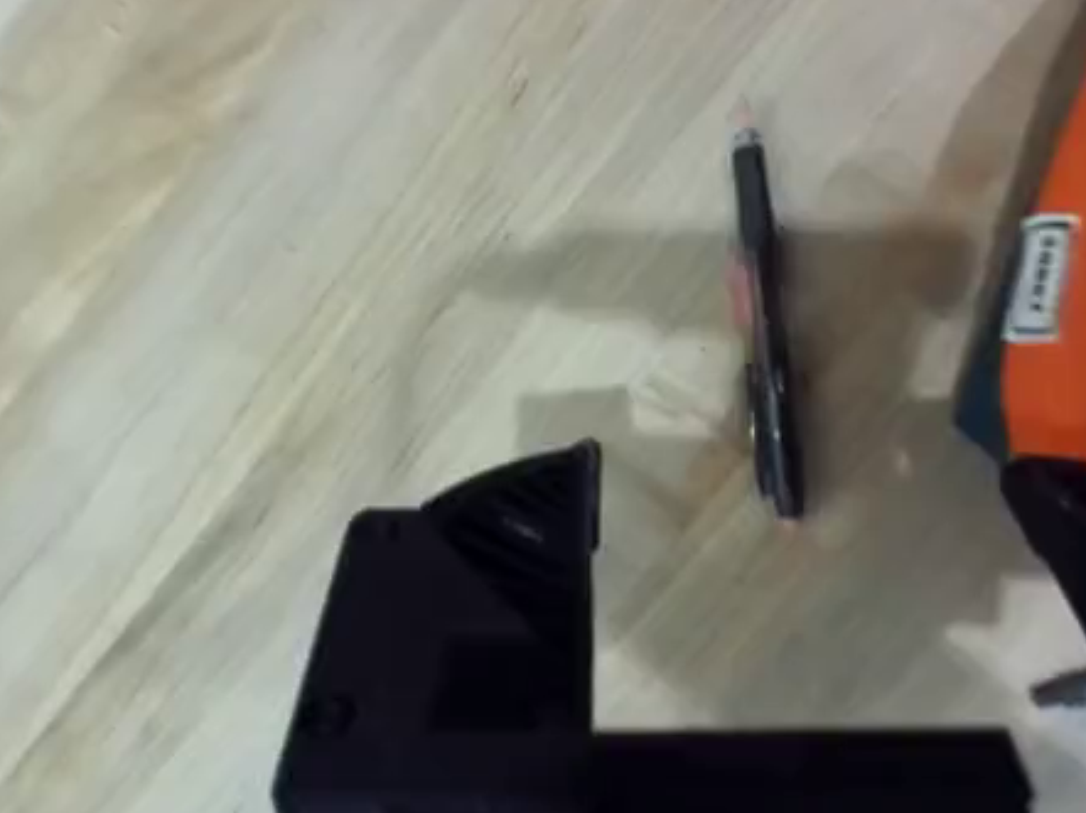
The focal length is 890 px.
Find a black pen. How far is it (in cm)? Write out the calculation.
Pixel: (767, 327)
Edge pixels: (747, 126), (781, 517)
Size in the image = sqrt((781 - 747)**2 + (517 - 126)**2) = 392 px
Real size ~ 13.8 cm
Depth = focal length * real size / size in the image = 890 * 13.8 / 392 = 31.3 cm
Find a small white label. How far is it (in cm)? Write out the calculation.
Pixel: (1035, 276)
Edge pixels: (1028, 343), (1049, 215)
Size in the image = sqrt((1049 - 1028)**2 + (343 - 215)**2) = 130 px
Real size ~ 3.9 cm
Depth = focal length * real size / size in the image = 890 * 3.9 / 130 = 26.7 cm
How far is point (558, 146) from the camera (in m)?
0.32
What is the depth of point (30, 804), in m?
0.36
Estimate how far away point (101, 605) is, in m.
0.35
